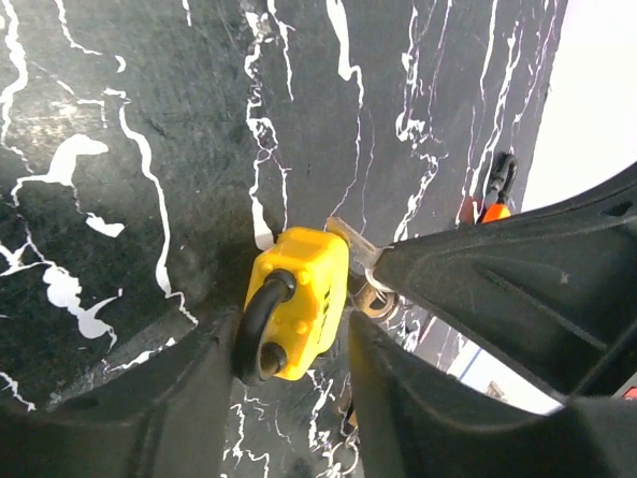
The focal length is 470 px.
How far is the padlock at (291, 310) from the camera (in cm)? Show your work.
True span ≈ 5.3 cm
Edge pixels: (275, 377), (313, 229)
Span in pixels = sqrt((313 - 275)^2 + (377 - 229)^2) = 153 px
Depth = focal length * true span / span in pixels = 470 * 5.3 / 153 = 16.3 cm
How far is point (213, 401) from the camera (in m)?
0.102
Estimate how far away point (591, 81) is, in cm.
42.2
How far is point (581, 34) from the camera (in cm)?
40.5
